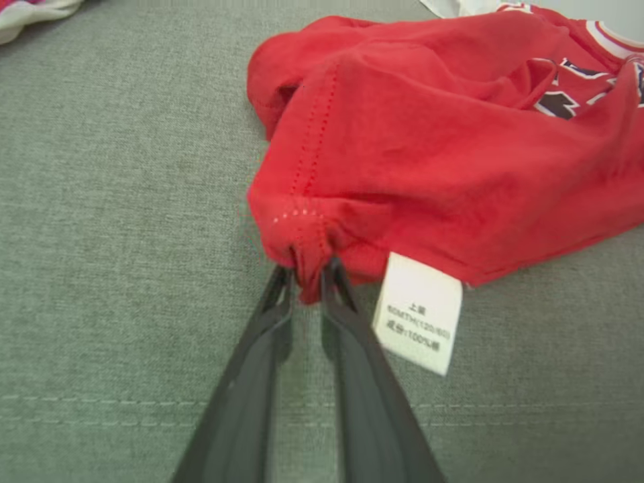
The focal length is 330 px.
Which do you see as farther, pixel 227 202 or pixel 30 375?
pixel 227 202

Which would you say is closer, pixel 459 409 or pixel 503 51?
pixel 459 409

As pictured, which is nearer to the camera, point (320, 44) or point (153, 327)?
point (153, 327)

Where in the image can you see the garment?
[443, 153]

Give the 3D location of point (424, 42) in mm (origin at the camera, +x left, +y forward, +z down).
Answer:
(-49, 161, -97)

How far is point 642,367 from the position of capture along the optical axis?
5.84 inches

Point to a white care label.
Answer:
[417, 312]

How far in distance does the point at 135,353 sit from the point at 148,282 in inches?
0.98

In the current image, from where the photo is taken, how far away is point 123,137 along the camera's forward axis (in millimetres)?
135

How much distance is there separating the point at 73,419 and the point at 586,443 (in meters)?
0.192

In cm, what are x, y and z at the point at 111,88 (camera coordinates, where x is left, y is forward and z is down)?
(10.0, 14.8, -7.3)

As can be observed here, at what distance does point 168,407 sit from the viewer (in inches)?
3.92

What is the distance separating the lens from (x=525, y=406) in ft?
0.423

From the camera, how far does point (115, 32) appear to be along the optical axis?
0.172 metres

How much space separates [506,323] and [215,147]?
14.9 cm

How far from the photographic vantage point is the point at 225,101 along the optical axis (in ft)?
0.521

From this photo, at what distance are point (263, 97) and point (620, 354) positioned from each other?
0.201m

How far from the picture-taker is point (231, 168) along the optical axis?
141mm

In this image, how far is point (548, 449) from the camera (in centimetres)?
12.4
